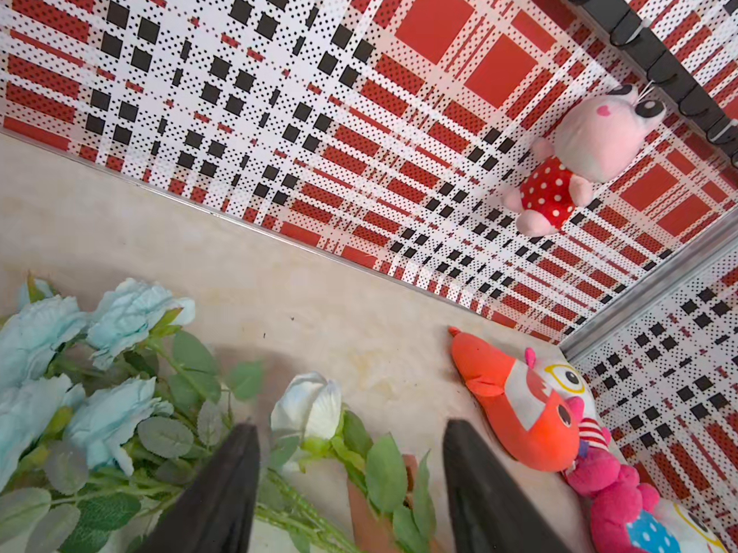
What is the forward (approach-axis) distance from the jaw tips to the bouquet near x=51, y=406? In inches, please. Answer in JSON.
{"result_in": 2.7}
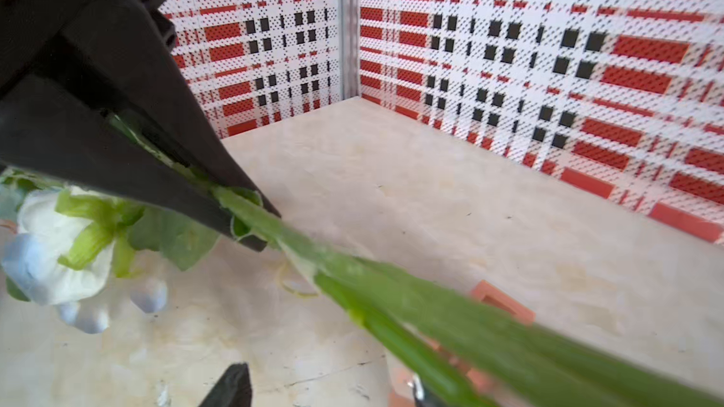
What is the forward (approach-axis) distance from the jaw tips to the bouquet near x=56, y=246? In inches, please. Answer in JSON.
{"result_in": 2.3}
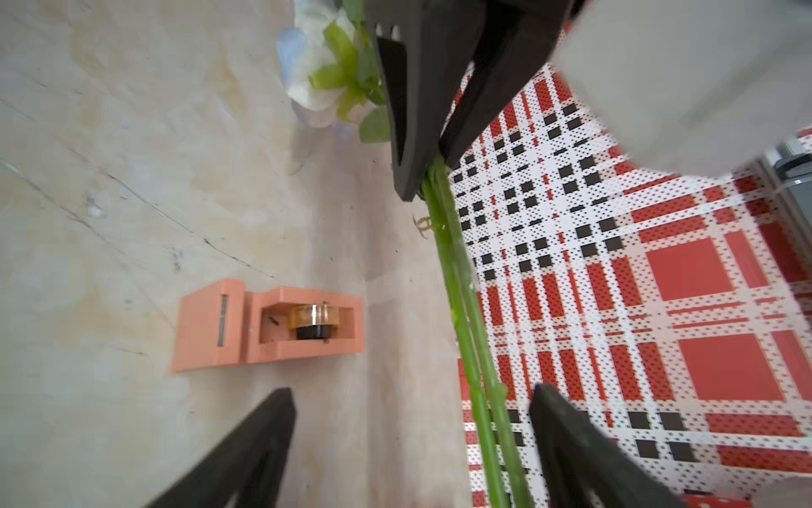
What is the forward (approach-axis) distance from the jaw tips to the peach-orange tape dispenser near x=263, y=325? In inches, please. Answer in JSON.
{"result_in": 3.8}
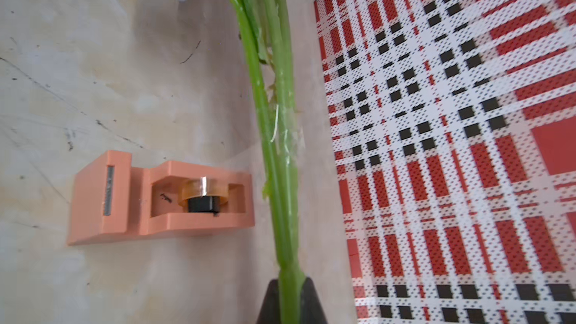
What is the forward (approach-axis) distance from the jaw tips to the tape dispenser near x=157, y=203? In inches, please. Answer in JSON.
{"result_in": 3.6}
